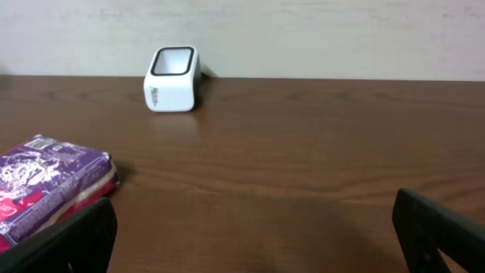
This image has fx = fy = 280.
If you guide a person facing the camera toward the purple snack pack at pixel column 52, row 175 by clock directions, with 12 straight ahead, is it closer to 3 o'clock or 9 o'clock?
3 o'clock
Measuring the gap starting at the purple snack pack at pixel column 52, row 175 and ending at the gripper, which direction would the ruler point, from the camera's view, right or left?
right
